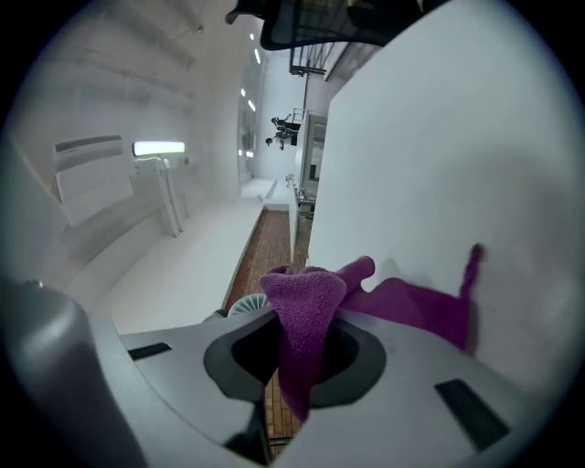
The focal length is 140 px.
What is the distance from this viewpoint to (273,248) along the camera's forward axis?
7.139 ft

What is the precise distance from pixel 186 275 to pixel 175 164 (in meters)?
2.110

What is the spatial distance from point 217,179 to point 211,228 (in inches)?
65.61

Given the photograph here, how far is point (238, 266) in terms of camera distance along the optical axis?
163.4 cm

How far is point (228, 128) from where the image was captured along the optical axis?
257.6 centimetres

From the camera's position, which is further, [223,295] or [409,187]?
[223,295]

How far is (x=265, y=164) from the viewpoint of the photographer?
5.505 m

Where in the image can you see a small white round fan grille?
(244, 307)

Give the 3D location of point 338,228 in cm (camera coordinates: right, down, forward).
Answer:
(9.7, -2.0, 31.1)

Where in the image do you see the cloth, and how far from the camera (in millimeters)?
[306,301], 79 millimeters

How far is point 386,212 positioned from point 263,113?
6.635 meters

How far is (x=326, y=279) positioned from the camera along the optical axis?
0.273ft

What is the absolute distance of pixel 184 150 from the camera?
6.313 ft

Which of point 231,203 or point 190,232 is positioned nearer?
point 190,232

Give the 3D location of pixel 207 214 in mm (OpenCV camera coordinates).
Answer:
(-1998, -503, 2767)

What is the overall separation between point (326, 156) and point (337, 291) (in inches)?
16.53

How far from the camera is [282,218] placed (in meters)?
3.237

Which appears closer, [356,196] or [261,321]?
[261,321]

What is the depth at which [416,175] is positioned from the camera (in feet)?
0.363
